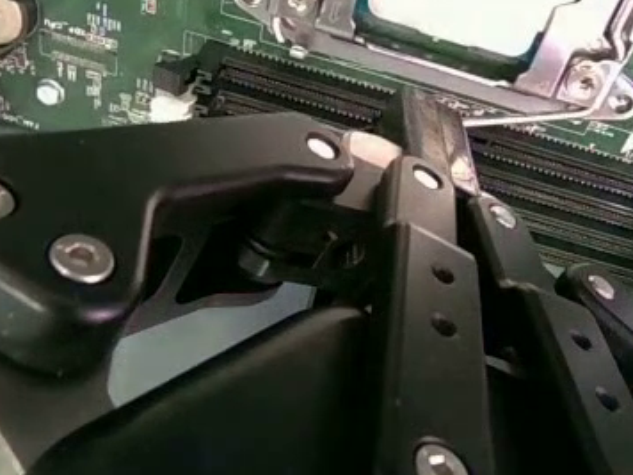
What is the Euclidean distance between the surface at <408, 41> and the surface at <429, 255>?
Approx. 84mm
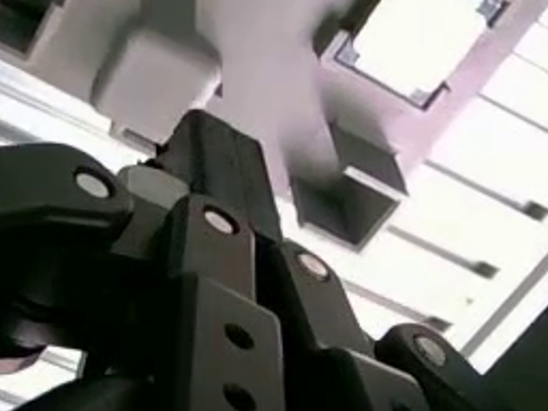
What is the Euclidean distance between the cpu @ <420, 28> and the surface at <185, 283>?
Approx. 278mm
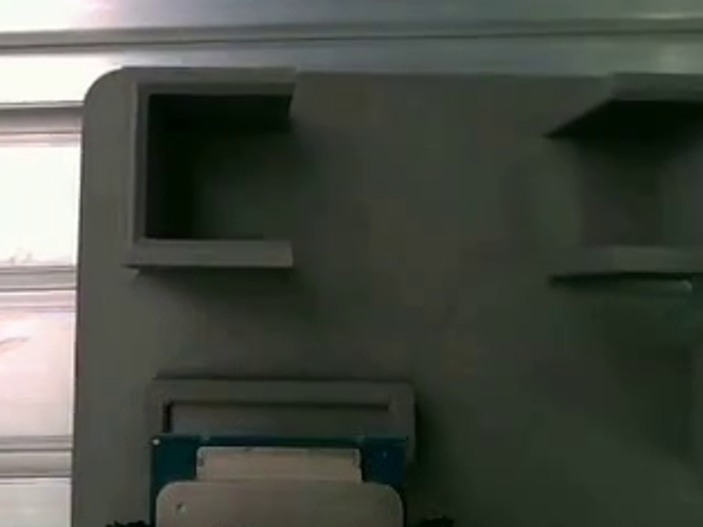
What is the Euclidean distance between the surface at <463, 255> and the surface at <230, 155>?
Approx. 58mm
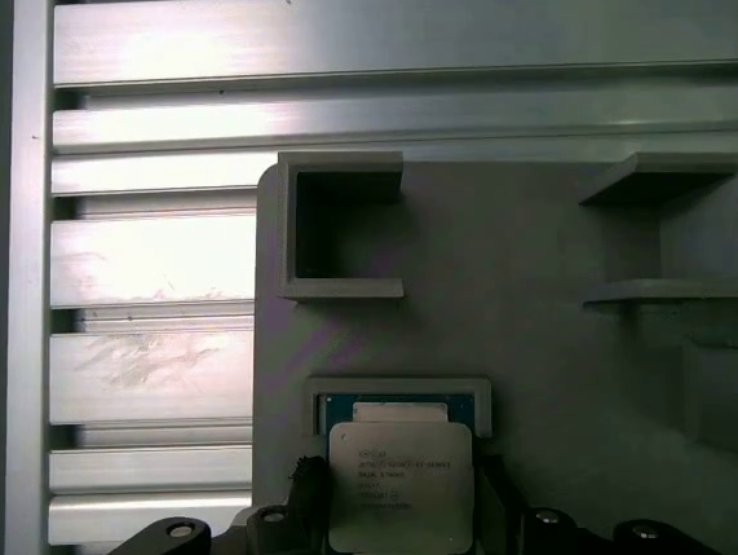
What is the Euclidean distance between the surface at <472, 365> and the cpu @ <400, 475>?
Approx. 42mm
